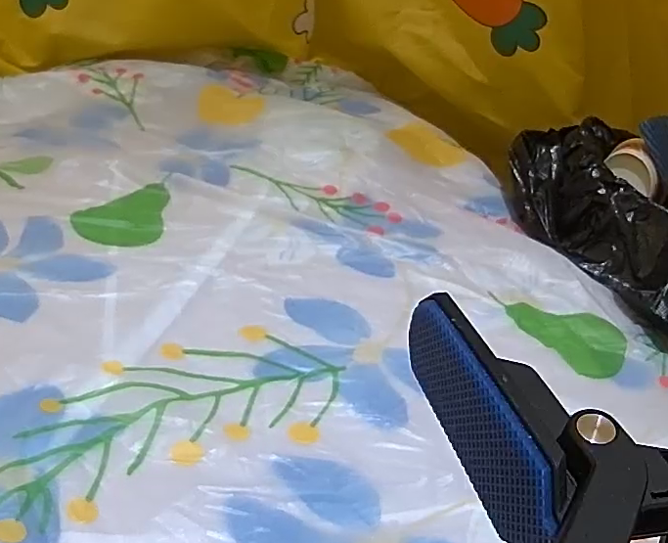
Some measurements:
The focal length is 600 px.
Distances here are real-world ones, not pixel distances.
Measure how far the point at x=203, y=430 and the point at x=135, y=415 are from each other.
Close to 0.029 m.
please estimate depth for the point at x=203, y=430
Roughly 0.237 m.
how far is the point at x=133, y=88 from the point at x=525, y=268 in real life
approx 0.371 m
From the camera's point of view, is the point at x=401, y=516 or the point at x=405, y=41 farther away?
The point at x=405, y=41 is further.
